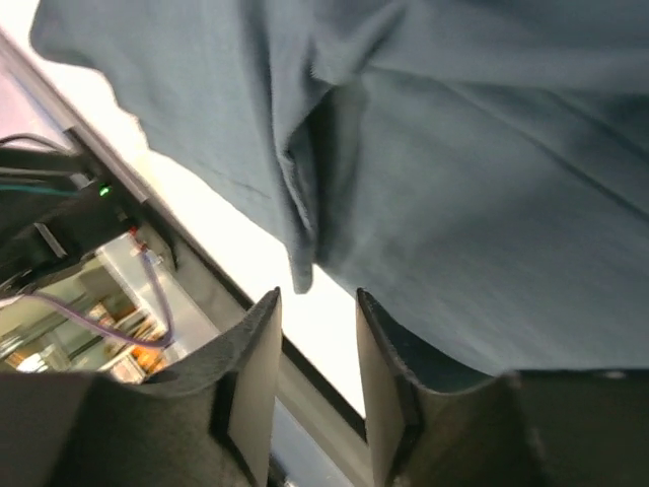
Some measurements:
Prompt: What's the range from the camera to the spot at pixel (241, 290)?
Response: 323 mm

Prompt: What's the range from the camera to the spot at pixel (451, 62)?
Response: 92 mm

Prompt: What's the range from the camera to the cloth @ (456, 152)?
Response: 109 mm

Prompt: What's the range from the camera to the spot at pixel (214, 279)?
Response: 363 mm

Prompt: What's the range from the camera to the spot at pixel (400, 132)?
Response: 119 mm

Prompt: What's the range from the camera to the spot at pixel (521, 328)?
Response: 127 mm

